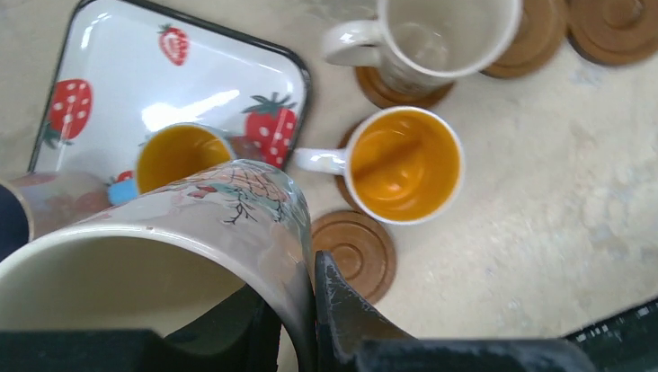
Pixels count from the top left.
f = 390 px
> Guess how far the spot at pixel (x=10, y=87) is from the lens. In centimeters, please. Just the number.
42.1
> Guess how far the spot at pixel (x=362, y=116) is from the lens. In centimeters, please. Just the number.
41.0
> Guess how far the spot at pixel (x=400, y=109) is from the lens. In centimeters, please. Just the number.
28.4
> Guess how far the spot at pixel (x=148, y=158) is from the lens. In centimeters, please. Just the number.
30.4
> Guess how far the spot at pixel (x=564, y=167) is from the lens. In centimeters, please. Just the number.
40.6
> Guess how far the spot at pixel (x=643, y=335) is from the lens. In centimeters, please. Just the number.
41.1
